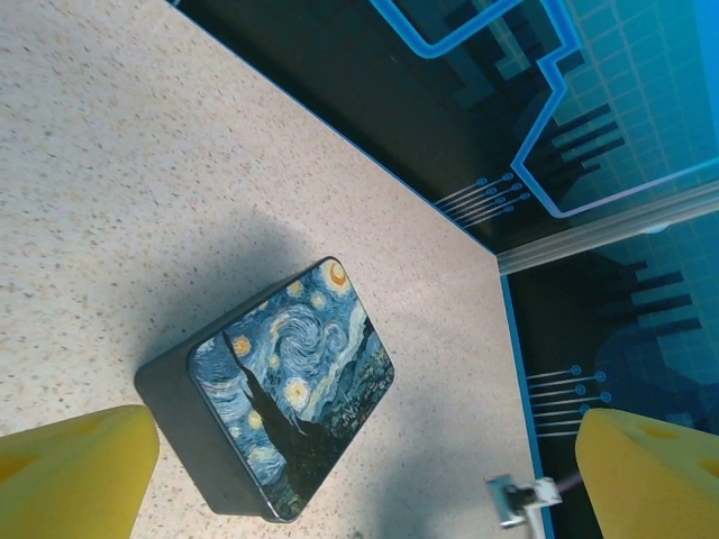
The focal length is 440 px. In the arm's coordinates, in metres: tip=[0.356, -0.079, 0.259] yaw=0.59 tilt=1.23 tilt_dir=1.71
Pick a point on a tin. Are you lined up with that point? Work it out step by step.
Tin: at (292, 393)
Where the gripper would land if lowered vertically: (4, 483)
Error right in the picture: about 0.127 m
Error up in the picture: about 0.063 m
Picture right, in the arm's axes = (cos(yaw), sin(yaw)) = (cos(0.59), sin(0.59)) = (0.831, 0.556)
Picture up, in the arm's axes = (-sin(yaw), cos(yaw)) = (-0.556, 0.831)
Move = error right * picture right + error up * picture up = 0.127 * (0.831, 0.556) + 0.063 * (-0.556, 0.831) = (0.071, 0.123) m
New position = tip + move = (0.356, -0.079) + (0.071, 0.123) = (0.427, 0.044) m
Distance to move = sqrt(0.071^2 + 0.123^2) = 0.142 m
Lined up (within 0.02 m)? 0.142 >= 0.02, so no
